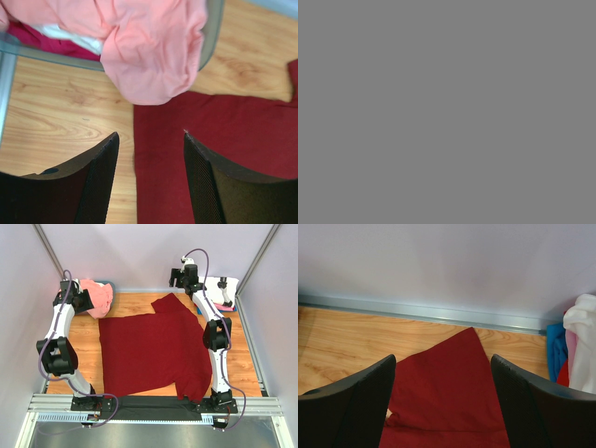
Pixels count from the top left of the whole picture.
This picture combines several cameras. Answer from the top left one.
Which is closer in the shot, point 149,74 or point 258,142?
point 149,74

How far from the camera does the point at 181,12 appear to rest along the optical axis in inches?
11.15

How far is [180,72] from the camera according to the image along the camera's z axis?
27.4 cm

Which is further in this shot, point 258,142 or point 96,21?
point 258,142

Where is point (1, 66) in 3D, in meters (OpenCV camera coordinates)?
(-0.249, -0.077, 0.297)

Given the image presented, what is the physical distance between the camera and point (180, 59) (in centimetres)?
27.6

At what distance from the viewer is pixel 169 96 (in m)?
0.28

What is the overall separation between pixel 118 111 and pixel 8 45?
7.33 inches

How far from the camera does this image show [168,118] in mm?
359

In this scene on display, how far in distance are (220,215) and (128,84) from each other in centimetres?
21.7

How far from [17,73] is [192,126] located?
0.33m

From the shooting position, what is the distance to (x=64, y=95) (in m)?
0.32

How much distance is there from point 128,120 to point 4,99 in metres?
0.21

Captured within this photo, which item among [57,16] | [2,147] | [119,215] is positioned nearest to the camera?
[57,16]

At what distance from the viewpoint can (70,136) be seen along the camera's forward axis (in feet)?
1.06

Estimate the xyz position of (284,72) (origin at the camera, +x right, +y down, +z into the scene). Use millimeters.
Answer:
(307, -95, 416)

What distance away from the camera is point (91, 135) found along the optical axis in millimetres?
332
